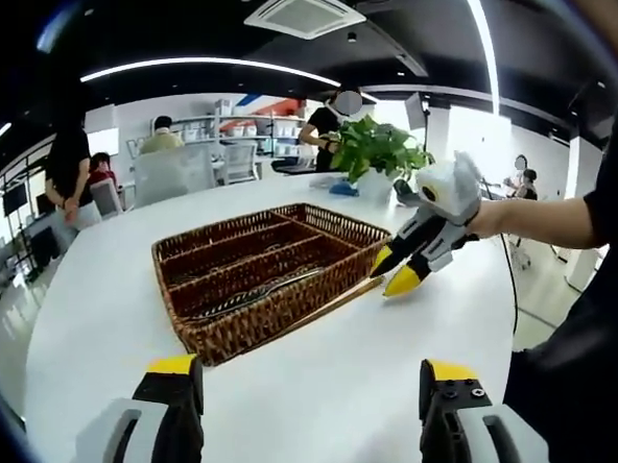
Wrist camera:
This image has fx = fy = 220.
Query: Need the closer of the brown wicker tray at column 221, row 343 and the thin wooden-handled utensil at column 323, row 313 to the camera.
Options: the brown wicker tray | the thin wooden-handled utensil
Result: the brown wicker tray
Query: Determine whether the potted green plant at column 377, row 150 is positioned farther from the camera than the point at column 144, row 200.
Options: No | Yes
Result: No
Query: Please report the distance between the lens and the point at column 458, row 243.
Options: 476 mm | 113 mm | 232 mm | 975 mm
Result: 232 mm
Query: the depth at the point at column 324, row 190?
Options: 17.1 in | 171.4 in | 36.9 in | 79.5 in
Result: 36.9 in
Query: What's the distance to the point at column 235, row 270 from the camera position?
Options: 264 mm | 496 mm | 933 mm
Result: 264 mm
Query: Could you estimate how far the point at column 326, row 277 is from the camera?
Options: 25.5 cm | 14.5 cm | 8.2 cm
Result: 25.5 cm
